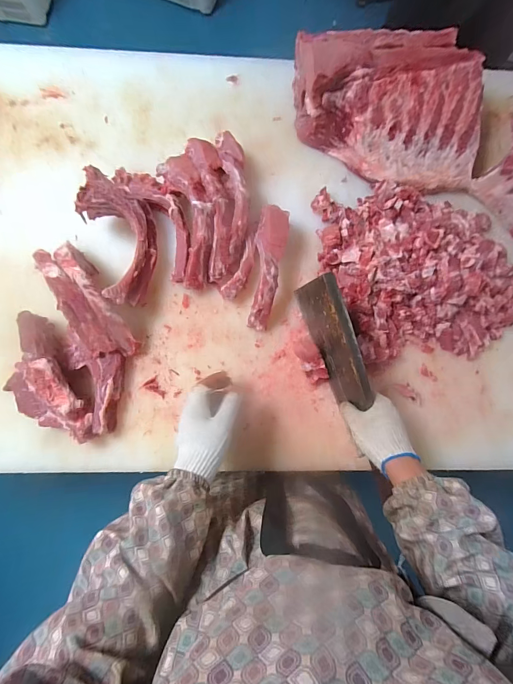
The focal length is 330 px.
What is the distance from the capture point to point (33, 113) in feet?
2.016

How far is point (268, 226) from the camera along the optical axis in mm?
567

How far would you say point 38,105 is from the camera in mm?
617

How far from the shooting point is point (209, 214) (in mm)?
547

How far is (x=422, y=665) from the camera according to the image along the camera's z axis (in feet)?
0.732

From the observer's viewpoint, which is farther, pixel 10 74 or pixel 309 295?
pixel 10 74

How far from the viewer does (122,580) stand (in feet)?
1.160

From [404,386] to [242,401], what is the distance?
11.81 inches

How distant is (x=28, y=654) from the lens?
0.318 m

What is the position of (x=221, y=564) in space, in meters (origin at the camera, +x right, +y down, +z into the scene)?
(-0.045, 0.283, 0.415)

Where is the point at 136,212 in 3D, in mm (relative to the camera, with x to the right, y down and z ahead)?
(-201, -218, 549)

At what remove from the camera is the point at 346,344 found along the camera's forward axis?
49.1 cm

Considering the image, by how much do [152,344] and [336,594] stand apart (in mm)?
464

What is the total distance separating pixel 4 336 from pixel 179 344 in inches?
12.37

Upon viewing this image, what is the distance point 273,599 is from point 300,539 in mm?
145

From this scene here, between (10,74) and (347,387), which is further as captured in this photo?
(10,74)

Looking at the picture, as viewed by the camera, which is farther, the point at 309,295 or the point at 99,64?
the point at 99,64

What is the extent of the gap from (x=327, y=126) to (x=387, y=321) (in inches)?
14.91

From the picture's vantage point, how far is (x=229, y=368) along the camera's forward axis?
0.601m

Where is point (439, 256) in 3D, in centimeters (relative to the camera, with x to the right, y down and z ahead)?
(31.9, -14.9, 57.0)

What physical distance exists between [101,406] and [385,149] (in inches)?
26.86
